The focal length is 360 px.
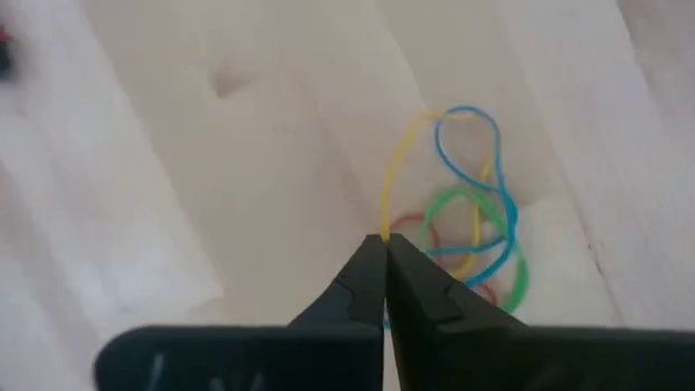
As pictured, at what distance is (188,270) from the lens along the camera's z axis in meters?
0.205

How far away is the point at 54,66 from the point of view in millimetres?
195

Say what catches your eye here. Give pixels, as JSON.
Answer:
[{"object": "yellow rubber band", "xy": [399, 159]}]

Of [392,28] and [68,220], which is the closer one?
[392,28]

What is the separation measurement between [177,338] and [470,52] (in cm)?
17.2

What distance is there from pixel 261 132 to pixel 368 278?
0.132 meters

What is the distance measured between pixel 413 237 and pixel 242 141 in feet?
0.334

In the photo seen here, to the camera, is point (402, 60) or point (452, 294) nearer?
point (452, 294)

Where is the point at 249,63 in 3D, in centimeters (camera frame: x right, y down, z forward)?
(-5.0, -6.7, 18.1)

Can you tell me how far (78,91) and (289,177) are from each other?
12.8 cm

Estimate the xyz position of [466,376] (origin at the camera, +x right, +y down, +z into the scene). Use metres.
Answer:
(0.017, 0.025, 0.050)

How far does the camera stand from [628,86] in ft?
0.527

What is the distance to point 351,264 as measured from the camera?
0.081 m

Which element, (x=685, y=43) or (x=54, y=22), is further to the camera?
(x=54, y=22)

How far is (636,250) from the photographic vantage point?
6.77 inches

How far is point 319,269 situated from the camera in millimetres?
195

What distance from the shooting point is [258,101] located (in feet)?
0.602

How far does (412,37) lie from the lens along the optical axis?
16.9 cm
